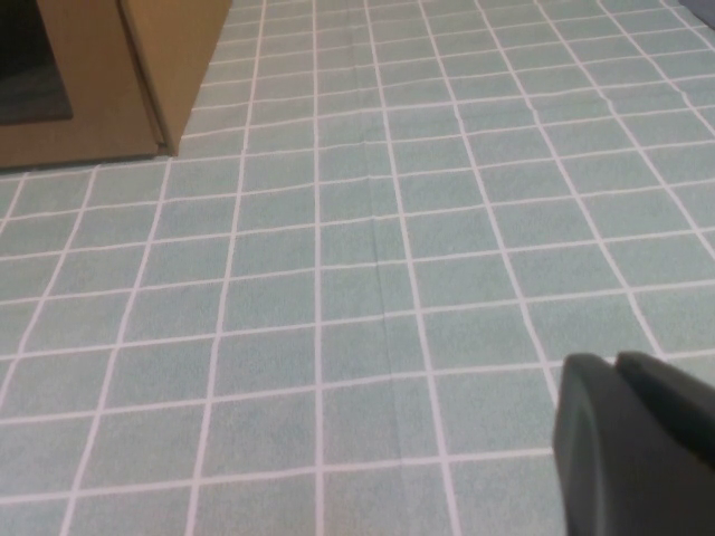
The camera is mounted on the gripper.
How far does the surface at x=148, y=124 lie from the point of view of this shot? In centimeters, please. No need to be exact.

Looks like 43 cm.

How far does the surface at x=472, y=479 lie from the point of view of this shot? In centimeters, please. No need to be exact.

Looks like 25 cm.

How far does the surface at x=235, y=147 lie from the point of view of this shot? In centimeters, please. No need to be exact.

Looks like 45 cm.

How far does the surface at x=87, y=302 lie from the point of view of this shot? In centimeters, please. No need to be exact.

Looks like 35 cm.

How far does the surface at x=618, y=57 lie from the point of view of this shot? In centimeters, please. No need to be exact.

Looks like 49 cm.

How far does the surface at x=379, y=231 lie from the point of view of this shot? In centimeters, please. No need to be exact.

Looks like 37 cm.

